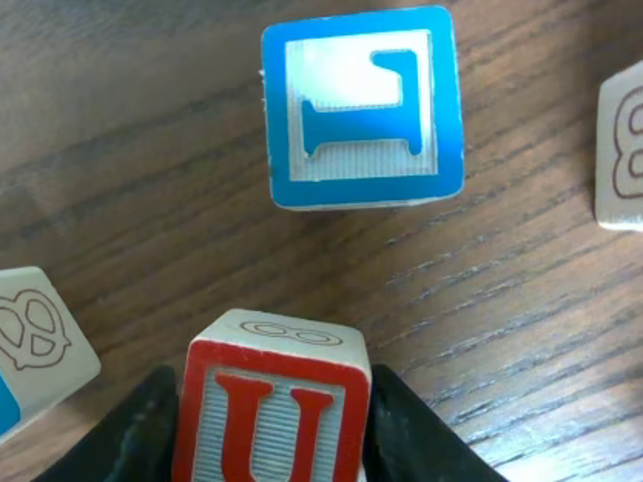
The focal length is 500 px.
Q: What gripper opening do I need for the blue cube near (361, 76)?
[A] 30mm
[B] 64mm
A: A
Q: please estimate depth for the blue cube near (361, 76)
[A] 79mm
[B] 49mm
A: A
